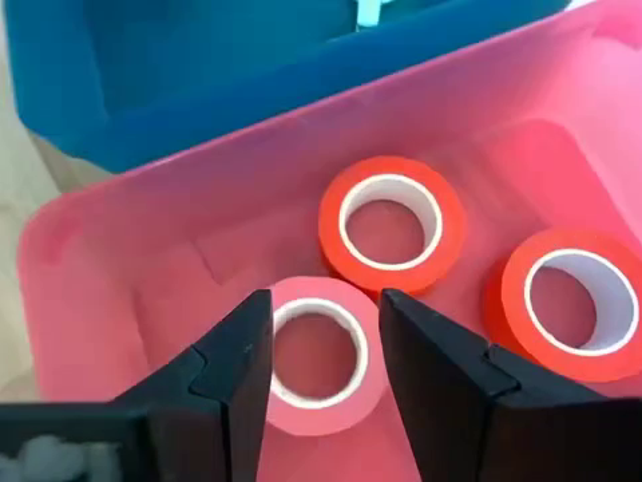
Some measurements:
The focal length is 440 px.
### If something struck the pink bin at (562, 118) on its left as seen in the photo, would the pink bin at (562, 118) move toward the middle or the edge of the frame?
the edge

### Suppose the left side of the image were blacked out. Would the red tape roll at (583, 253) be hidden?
no

